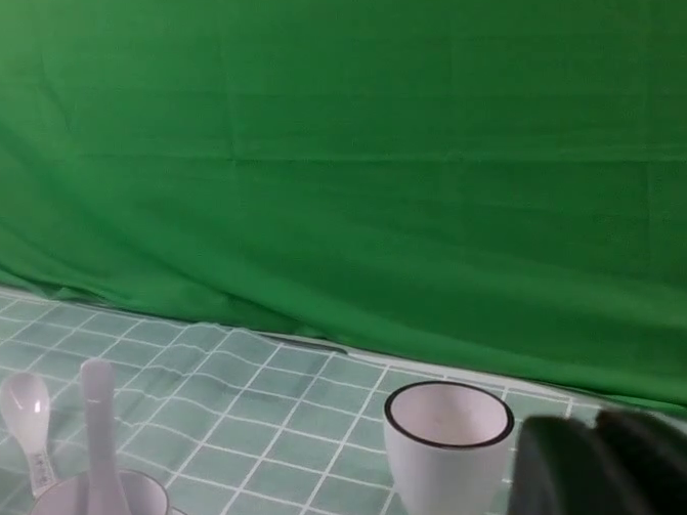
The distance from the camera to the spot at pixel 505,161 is 73.1 centimetres.
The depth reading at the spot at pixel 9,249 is 91.5 centimetres.
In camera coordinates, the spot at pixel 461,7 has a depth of 70.6 centimetres.
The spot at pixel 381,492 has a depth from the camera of 62.9 centimetres.
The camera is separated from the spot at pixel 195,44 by 79.1 centimetres.
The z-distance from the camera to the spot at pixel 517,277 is 75.3 centimetres.
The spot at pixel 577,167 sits 71.5 centimetres from the camera.
